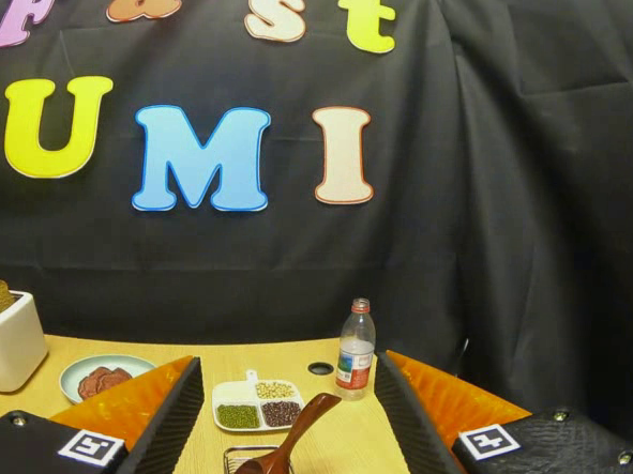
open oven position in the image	not in frame
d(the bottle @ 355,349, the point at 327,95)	752 millimetres
